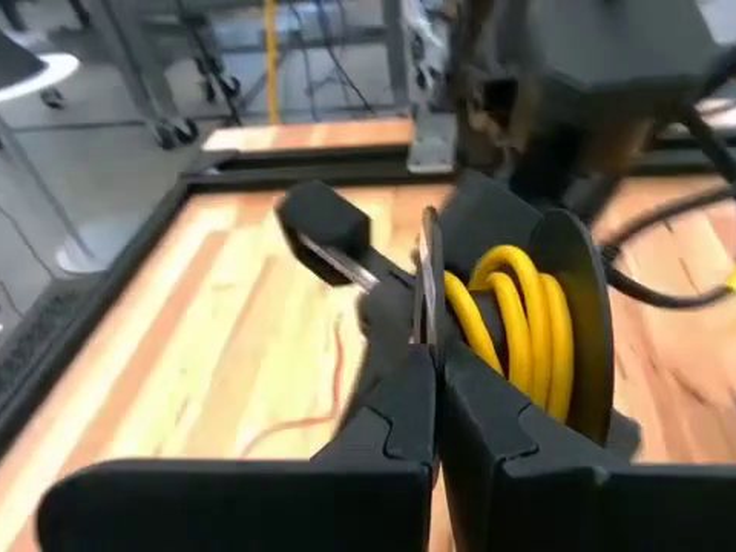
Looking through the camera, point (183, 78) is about 2930 mm away.
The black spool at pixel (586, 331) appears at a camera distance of 112 mm.
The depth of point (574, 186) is 221 mm.
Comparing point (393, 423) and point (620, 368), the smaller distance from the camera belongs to point (393, 423).
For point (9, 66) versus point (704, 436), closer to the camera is point (704, 436).
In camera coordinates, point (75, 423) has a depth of 399 mm.
